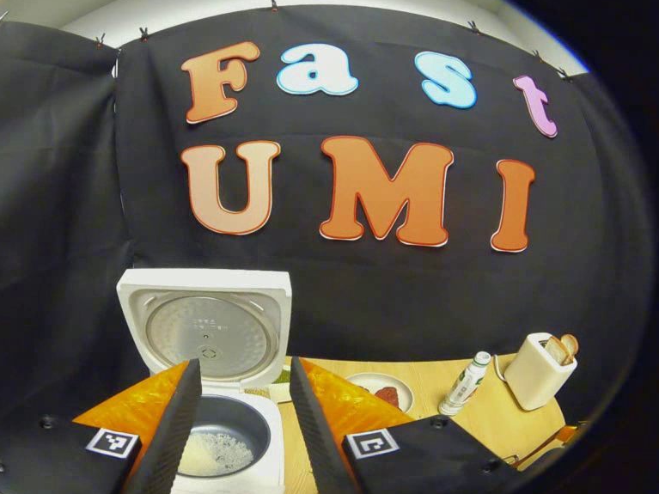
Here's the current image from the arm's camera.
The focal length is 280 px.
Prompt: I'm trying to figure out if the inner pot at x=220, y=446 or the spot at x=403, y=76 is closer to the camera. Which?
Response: the inner pot at x=220, y=446

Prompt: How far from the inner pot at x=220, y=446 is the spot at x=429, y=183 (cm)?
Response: 84.8 centimeters

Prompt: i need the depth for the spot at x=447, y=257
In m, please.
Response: 0.768 meters

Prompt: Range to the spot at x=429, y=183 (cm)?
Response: 72.6 centimeters

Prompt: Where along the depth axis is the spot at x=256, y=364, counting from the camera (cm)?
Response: 38.0 centimeters

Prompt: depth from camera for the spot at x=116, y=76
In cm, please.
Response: 67.6 centimeters

